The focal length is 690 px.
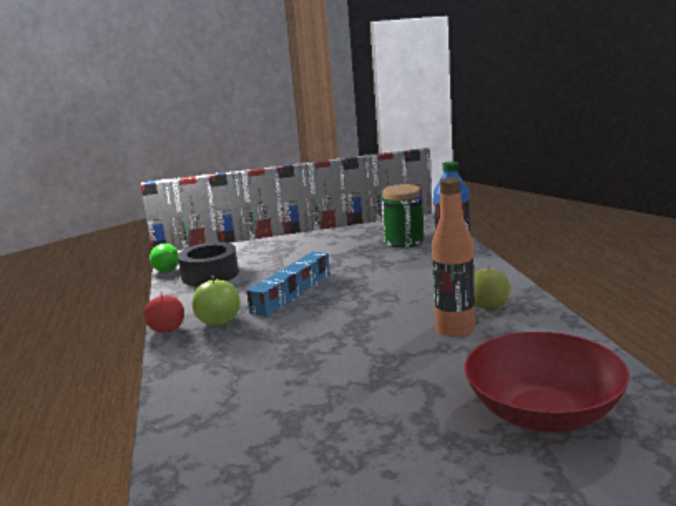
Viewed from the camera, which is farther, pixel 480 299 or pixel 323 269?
pixel 323 269

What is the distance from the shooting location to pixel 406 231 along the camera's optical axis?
4.530 ft

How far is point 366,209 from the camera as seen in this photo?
1.66 m

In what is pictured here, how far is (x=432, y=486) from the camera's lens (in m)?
0.72

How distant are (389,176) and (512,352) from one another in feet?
2.71

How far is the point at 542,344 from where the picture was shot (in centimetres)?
88.7

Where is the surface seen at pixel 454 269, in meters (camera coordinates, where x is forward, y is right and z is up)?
(0.983, 0.166, -0.024)

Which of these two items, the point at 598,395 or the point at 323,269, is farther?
the point at 323,269

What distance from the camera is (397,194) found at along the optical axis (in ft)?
4.46

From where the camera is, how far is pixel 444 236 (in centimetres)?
97.7

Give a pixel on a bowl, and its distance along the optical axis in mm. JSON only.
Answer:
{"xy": [547, 380], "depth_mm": 869}

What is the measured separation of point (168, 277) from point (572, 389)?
31.74 inches

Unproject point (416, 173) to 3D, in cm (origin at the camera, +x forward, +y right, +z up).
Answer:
(165.7, 18.9, 19.3)

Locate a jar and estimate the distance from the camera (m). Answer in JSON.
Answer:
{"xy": [402, 216], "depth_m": 1.370}

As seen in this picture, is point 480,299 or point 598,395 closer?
point 598,395

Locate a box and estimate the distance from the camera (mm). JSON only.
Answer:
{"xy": [288, 284], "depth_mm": 1184}

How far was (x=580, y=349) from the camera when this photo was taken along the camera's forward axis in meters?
0.86

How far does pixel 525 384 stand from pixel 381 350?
21.9cm

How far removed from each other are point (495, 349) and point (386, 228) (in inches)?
21.96

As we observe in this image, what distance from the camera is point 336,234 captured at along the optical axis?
1.52 m
